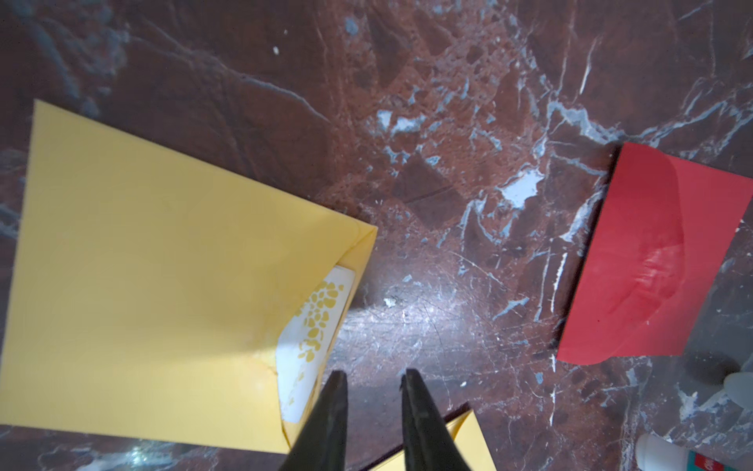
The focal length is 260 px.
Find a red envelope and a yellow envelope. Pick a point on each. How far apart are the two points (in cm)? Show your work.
Red envelope: at (675, 205), depth ≈ 11.6 cm
Yellow envelope: at (171, 260), depth ≈ 8.6 cm
Offset in the image plane ≈ 20.0 cm
Depth offset = 11.6 - 8.6 = 3.0 cm
Total distance = √(offset in the image plane² + depth offset²) = √(20.0² + 3.0²) = 20.2 cm
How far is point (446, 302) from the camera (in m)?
0.128
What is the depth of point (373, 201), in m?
0.108
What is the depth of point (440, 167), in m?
0.111
